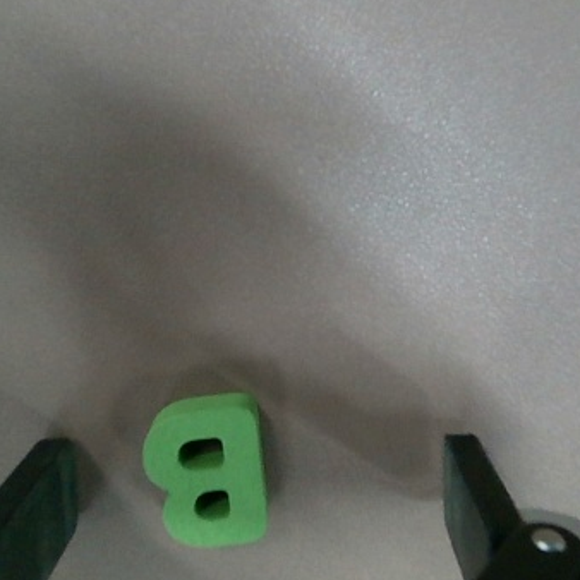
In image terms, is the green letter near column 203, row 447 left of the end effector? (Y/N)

Y

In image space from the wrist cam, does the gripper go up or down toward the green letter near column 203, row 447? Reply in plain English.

That's a move up.

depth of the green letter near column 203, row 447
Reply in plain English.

142 mm from the camera.

